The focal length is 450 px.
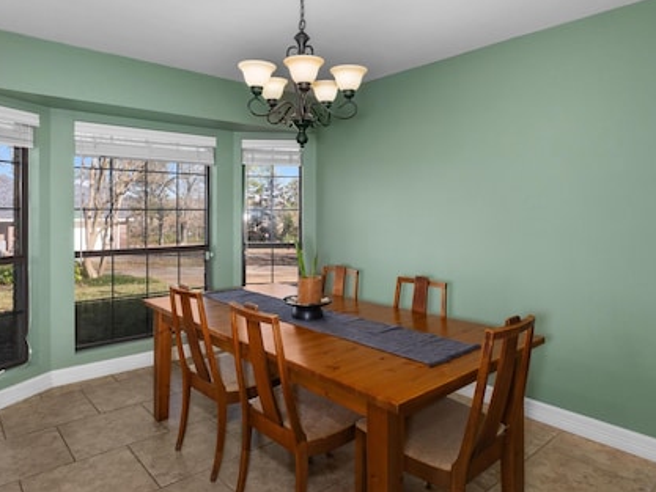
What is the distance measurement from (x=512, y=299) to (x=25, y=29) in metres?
3.60

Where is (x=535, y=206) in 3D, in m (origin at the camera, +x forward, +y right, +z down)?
(2.99, 1.34, -0.27)

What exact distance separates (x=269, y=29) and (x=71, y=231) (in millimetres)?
2128

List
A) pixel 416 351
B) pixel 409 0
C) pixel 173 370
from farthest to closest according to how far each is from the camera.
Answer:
pixel 173 370 > pixel 409 0 > pixel 416 351

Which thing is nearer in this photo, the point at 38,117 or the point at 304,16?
the point at 304,16

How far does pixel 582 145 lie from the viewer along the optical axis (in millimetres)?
2767

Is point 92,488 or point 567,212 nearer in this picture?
point 92,488

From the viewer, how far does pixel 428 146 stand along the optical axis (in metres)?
3.54

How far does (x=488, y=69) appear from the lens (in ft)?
10.3

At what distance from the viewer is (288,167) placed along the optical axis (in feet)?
14.7

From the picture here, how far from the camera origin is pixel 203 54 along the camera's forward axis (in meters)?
3.17

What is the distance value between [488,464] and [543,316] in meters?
1.41

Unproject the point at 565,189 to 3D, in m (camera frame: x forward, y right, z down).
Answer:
(2.85, 1.46, -0.36)

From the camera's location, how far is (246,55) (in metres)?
3.20

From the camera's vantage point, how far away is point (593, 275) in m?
2.78

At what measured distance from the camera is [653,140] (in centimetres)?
251

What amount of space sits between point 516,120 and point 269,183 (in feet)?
7.61

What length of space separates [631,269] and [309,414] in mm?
1968

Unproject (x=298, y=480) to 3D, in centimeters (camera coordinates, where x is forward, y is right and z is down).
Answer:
(187, -12, 92)

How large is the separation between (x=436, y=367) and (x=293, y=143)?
2.96 meters

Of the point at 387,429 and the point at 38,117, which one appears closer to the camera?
the point at 387,429

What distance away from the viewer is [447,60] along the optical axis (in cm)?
336

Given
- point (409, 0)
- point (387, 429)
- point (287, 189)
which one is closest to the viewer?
point (387, 429)
